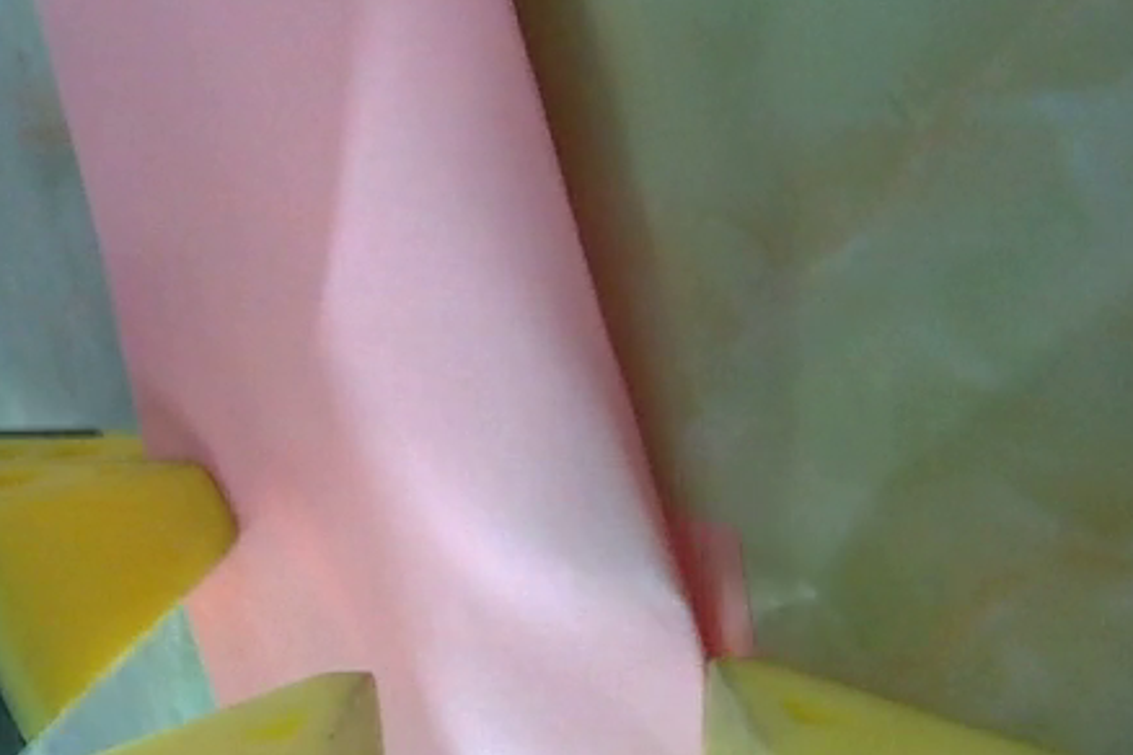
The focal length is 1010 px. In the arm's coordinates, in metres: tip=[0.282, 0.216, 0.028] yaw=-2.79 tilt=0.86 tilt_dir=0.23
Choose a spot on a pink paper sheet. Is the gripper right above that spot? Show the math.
Pink paper sheet: at (363, 327)
Spot straight below the gripper: (650, 642)
Offset right in the picture ~ -0.045 m
Offset up in the picture ~ 0.024 m
Picture right, in the arm's axes = (cos(yaw), sin(yaw)) = (cos(-2.79), sin(-2.79)) = (-0.939, -0.344)
Picture up, in the arm's axes = (-sin(yaw), cos(yaw)) = (0.344, -0.939)
Move = offset right * picture right + offset up * picture up = -0.045 * (-0.939, -0.344) + 0.024 * (0.344, -0.939) = (0.051, -0.007) m
Target = tip + move = (0.282, 0.216) + (0.051, -0.007) = (0.333, 0.209) m
Distance to move = sqrt(0.051**2 + (-0.007)**2) = 0.051 m
Lined up (within 0.02 m)? 0.051 >= 0.02, so no
